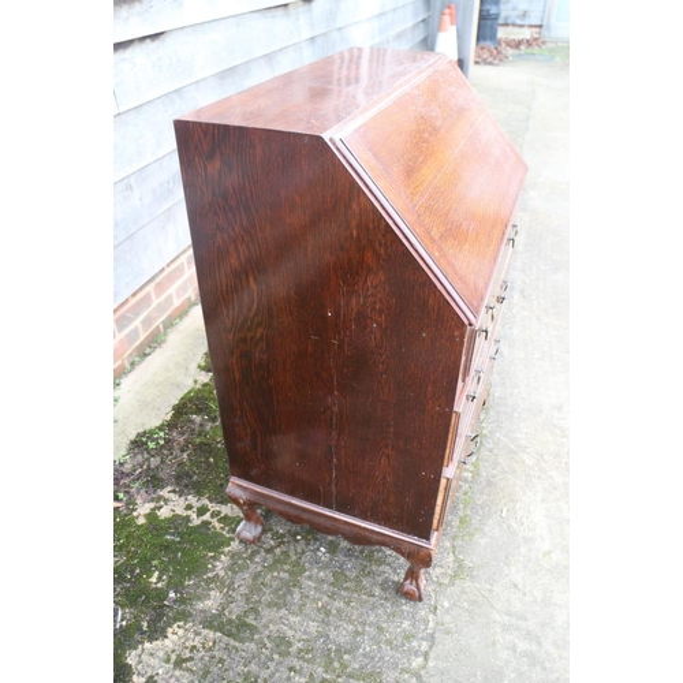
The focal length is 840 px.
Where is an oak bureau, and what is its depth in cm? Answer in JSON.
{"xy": [350, 290], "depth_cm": 188.1}
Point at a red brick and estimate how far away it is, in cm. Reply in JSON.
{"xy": [131, 310], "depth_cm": 288.4}
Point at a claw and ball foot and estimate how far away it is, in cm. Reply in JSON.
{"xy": [249, 523], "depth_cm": 239.2}
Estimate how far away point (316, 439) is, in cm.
212.9
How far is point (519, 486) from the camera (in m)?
2.61
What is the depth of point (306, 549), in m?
2.39
